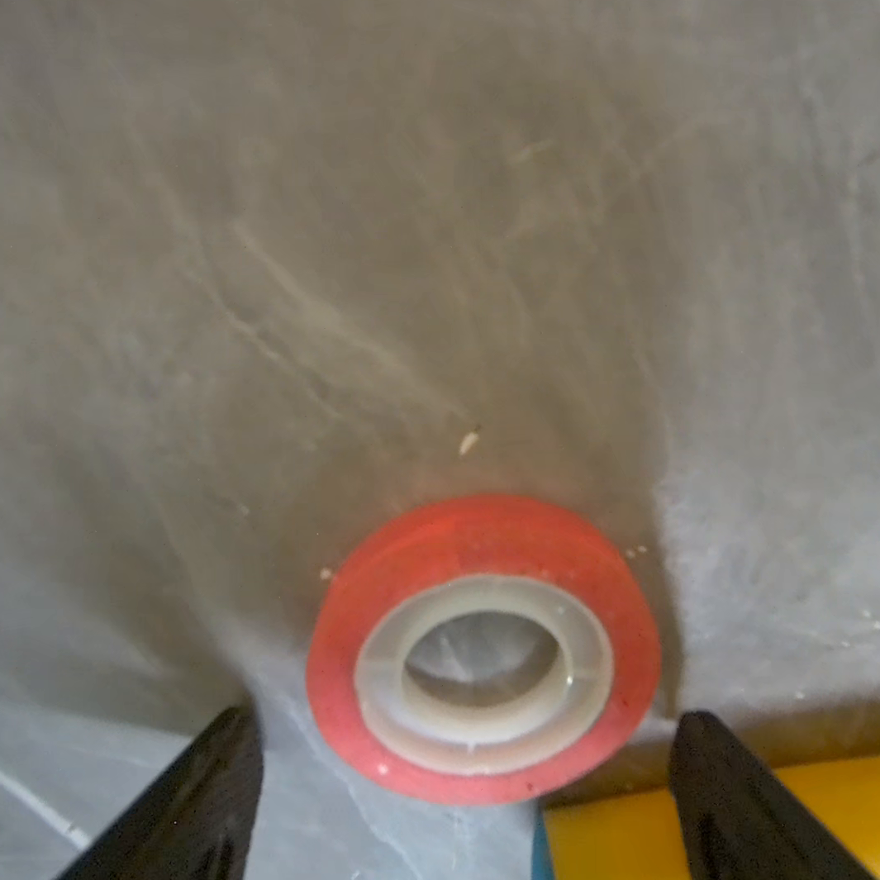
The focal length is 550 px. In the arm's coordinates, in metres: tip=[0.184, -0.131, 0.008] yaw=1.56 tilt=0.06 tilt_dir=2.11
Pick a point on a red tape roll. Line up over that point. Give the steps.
Red tape roll: at (483, 535)
Spot straight below the gripper: (458, 742)
Offset right in the picture ≈ 0.005 m
Offset up in the picture ≈ 0.040 m
Picture right, in the arm's axes = (cos(yaw), sin(yaw)) = (cos(1.56), sin(1.56)) = (0.011, 1.000)
Picture up, in the arm's axes = (-sin(yaw), cos(yaw)) = (-1.000, 0.011)
Move = offset right × picture right + offset up × picture up = 0.005 × (0.011, 1.000) + 0.040 × (-1.000, 0.011) = (-0.040, 0.005) m
New position = tip + move = (0.184, -0.131) + (-0.040, 0.005) = (0.144, -0.126) m
Distance to move = √((-0.040)² + 0.005²) = 0.040 m
Lined up before the move (within 0.02 m)? 0.040 ≥ 0.02, so no
